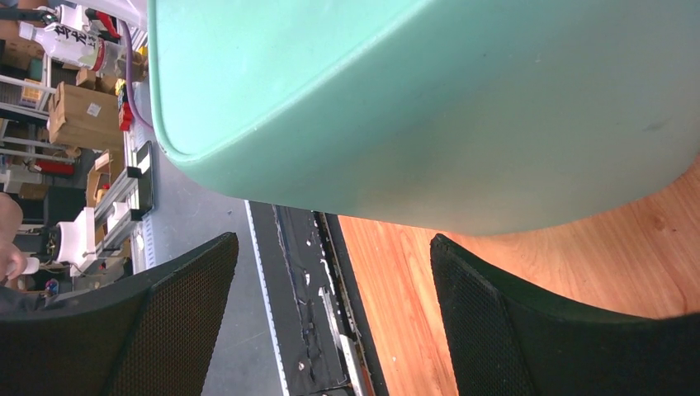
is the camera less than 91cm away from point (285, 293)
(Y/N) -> Y.
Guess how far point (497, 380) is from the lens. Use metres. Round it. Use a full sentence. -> The estimated depth of point (497, 380) from the camera is 0.08m.
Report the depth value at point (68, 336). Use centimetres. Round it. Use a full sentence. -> The depth of point (68, 336) is 6cm.
